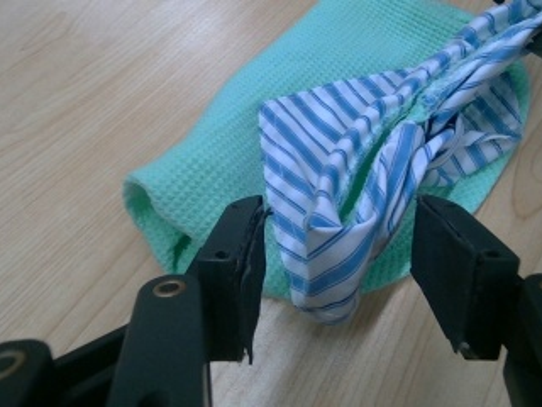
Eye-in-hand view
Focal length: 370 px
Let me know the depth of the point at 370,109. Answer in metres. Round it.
Looks like 0.12 metres.
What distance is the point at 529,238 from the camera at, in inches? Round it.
Looks like 5 inches.
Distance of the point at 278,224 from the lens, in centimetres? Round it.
Close to 12 centimetres.
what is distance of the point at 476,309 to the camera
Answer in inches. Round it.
About 3 inches from the camera.
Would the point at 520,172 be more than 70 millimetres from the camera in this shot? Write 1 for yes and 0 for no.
1
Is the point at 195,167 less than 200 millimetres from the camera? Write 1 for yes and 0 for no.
1
